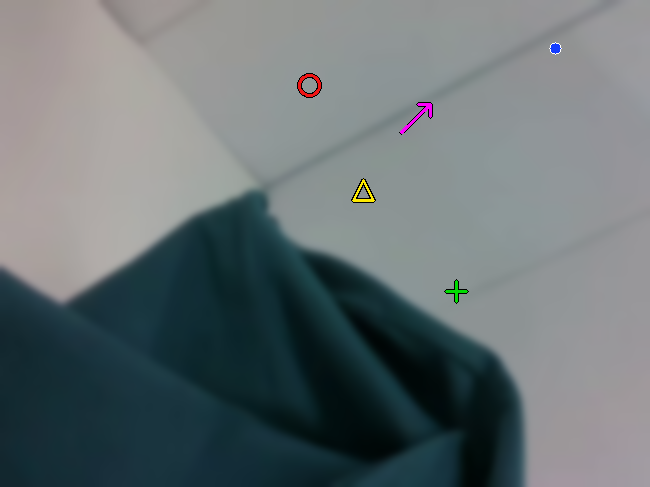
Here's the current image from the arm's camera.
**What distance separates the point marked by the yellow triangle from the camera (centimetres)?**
107.8 cm

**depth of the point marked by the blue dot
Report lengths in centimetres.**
104.4 cm

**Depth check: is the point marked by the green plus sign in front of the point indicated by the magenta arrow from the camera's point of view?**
yep

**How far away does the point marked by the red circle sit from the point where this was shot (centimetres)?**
100.7 cm

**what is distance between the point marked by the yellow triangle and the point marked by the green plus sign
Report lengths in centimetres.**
25.6 cm

